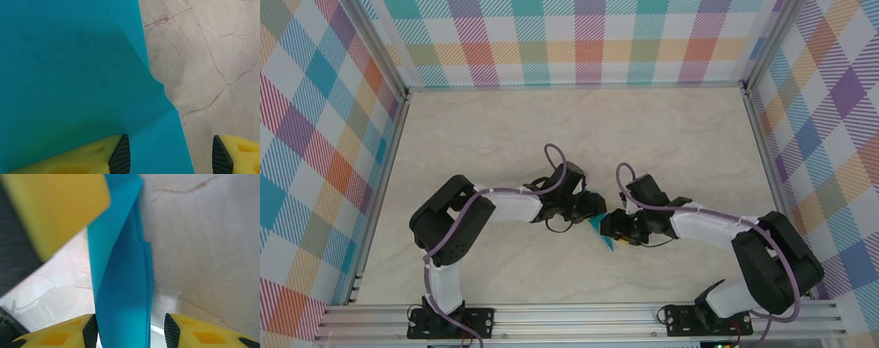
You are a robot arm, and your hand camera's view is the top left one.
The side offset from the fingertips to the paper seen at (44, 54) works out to 1.3 inches to the left.
